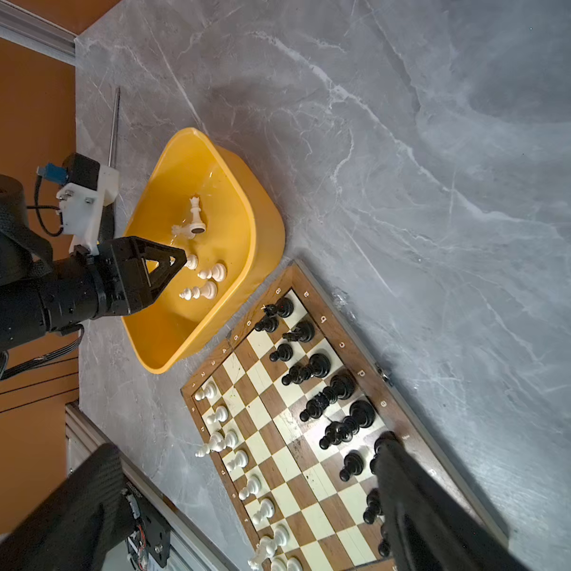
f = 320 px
<question>Suppose the yellow tray at (199, 169) gets flicked horizontally so it leaves the picture as soon as possible. Does it go right or left?
a) right b) left</question>
<answer>b)</answer>
<question>Would the part of the yellow tray at (199, 169) survive a crop that discards the left half of the image?
a) no b) yes</question>
<answer>a)</answer>
